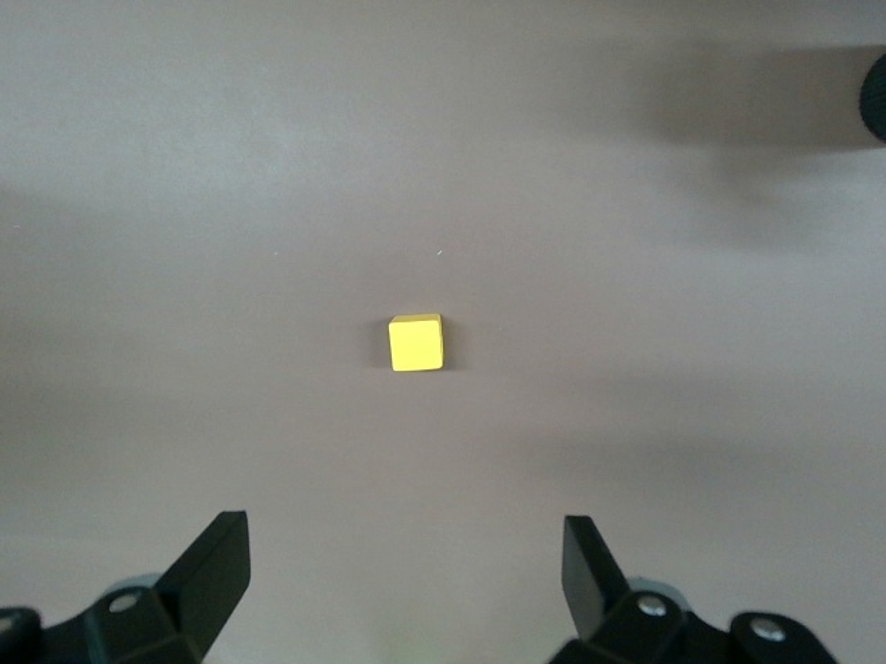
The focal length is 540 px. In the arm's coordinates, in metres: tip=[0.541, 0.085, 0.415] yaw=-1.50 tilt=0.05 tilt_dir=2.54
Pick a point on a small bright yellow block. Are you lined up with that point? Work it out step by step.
Small bright yellow block: at (417, 335)
Going straight down, the gripper lands at: (442, 338)
Offset right in the picture: about -0.025 m
Offset up in the picture: about 0.004 m
Picture right, in the arm's axes = (cos(yaw), sin(yaw)) = (cos(-1.50), sin(-1.50)) = (0.071, -0.997)
Picture up, in the arm's axes = (-sin(yaw), cos(yaw)) = (0.997, 0.071)
Move = offset right * picture right + offset up * picture up = -0.025 * (0.071, -0.997) + 0.004 * (0.997, 0.071) = (0.002, 0.025) m
New position = tip + move = (0.541, 0.085) + (0.002, 0.025) = (0.543, 0.110) m
Length of the move = sqrt(0.002^2 + 0.025^2) = 0.025 m
Lined up (within 0.02 m)? 0.025 >= 0.02, so no
